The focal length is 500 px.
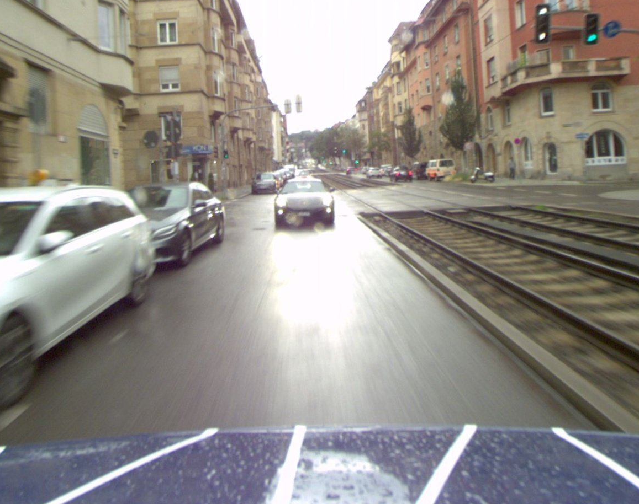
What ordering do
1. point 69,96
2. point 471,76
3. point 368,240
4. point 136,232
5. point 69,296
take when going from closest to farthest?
point 69,296
point 136,232
point 368,240
point 69,96
point 471,76

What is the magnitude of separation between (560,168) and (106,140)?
2979 cm

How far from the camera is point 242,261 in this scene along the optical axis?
31.3 ft

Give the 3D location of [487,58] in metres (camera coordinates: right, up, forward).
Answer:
(13.86, 15.98, 39.92)

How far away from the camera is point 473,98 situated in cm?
4784

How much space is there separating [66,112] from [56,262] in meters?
11.3

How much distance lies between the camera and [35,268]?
3888mm

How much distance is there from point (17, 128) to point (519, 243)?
11394 millimetres

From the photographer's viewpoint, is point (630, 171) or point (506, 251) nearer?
point (506, 251)

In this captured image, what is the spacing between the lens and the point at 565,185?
3128 cm

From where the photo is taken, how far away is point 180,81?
107 feet

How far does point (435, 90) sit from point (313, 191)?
160 ft

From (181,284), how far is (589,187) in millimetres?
30060

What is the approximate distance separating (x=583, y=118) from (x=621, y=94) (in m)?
3.00

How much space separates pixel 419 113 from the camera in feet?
228

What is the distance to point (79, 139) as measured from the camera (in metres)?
14.2

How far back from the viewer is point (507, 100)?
39.5 meters

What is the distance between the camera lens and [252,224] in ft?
51.7

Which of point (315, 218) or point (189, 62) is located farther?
point (189, 62)

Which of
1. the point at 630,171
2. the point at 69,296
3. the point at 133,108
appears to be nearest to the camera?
the point at 69,296

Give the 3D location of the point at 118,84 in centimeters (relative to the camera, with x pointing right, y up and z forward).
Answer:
(-688, 573, 1632)

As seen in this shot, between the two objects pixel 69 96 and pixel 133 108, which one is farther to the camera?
pixel 133 108

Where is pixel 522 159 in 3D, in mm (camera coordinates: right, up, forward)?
(15388, 7130, 37950)
